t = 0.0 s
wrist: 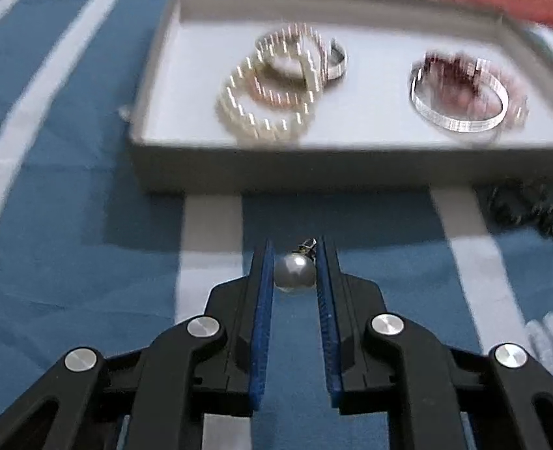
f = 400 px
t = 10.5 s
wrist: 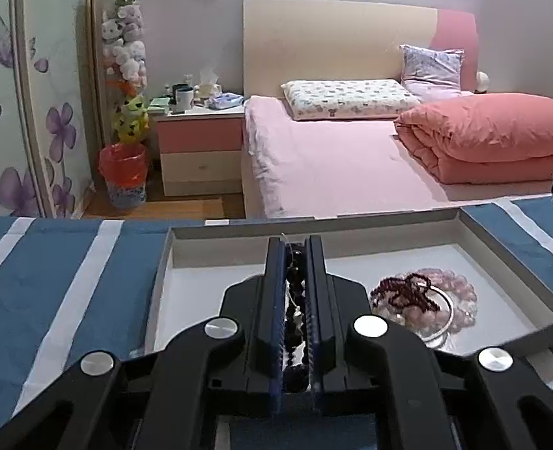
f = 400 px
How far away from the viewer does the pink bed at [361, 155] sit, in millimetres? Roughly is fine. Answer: 1477 mm.
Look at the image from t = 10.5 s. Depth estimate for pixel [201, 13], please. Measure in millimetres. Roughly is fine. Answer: 1961 mm.
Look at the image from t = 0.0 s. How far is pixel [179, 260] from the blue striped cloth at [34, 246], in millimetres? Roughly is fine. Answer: 72 mm.
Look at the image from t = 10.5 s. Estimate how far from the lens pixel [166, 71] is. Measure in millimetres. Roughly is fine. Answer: 2089 mm.
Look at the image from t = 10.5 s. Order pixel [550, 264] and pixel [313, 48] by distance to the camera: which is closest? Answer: Pixel [550, 264].
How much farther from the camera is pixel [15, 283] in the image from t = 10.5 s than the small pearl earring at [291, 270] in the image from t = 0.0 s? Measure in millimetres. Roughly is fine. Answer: 226 mm.
